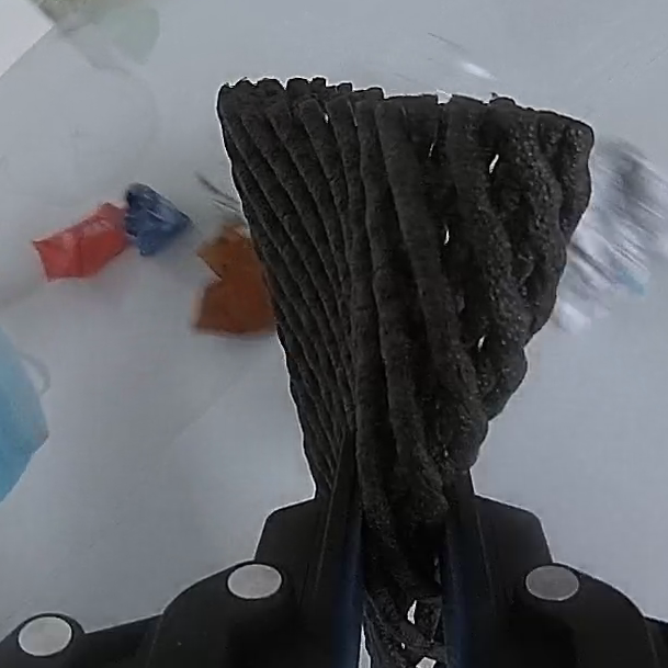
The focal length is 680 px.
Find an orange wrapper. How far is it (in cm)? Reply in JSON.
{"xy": [233, 287], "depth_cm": 32.8}
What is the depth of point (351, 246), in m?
0.12
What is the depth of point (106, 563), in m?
0.29
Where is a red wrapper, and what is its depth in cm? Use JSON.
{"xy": [81, 244], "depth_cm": 39.8}
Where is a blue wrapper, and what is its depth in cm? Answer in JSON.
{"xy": [156, 218], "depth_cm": 37.2}
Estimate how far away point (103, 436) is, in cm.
33.4
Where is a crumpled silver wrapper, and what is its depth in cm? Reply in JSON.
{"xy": [633, 233], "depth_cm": 22.9}
